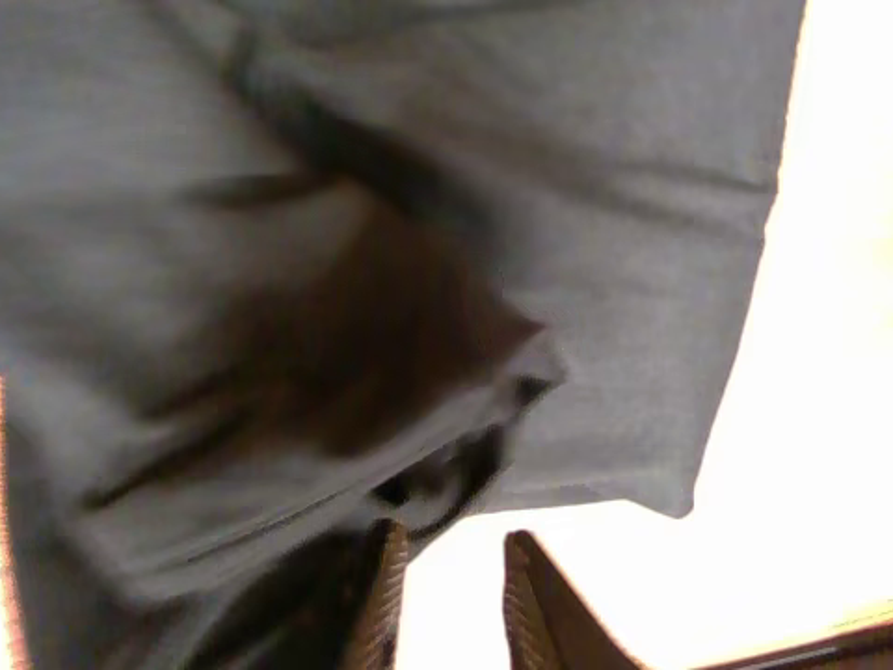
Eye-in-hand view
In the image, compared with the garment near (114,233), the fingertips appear lower.
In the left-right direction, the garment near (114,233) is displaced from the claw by 4.4 inches left.
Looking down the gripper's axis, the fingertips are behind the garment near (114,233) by 4.7 inches.
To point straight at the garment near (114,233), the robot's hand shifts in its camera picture up.
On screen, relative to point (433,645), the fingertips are higher.
